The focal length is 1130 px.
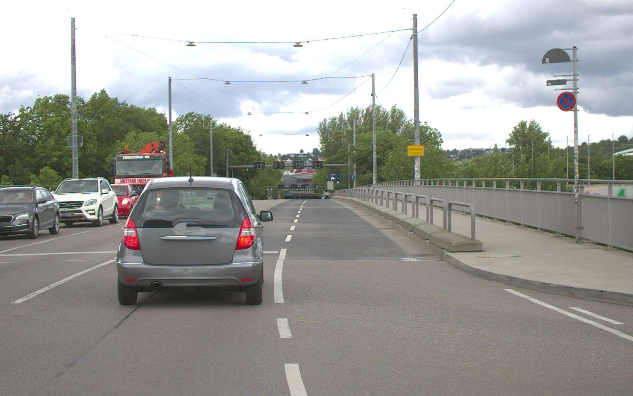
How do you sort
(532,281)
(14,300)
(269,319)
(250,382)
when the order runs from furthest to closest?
(532,281), (14,300), (269,319), (250,382)

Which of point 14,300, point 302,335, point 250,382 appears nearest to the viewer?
point 250,382

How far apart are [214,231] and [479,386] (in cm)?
476

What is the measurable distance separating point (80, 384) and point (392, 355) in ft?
9.75

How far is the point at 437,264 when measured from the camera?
20.8 meters

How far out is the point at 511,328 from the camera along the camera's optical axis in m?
12.1

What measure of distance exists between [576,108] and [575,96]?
24cm

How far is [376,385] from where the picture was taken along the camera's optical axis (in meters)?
8.92

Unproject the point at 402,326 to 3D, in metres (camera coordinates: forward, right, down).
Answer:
(12.09, 0.94, 1.41)

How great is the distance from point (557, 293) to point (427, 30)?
2009 inches

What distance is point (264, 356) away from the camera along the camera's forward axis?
1017 centimetres

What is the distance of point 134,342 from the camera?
36.1 ft

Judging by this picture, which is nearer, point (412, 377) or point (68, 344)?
point (412, 377)

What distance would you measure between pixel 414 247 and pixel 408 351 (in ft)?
50.8

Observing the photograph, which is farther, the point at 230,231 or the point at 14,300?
the point at 14,300

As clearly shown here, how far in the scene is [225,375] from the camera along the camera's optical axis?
30.0 ft

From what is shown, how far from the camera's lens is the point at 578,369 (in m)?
9.64

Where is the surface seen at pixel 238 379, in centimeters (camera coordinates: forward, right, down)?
(902, -61, 147)

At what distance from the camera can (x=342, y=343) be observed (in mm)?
11017

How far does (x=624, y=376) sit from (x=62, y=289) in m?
9.03

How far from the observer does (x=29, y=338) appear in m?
11.2

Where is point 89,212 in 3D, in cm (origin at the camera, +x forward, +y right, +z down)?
(3888, -775, 62)

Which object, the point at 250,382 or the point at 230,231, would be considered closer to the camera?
the point at 250,382
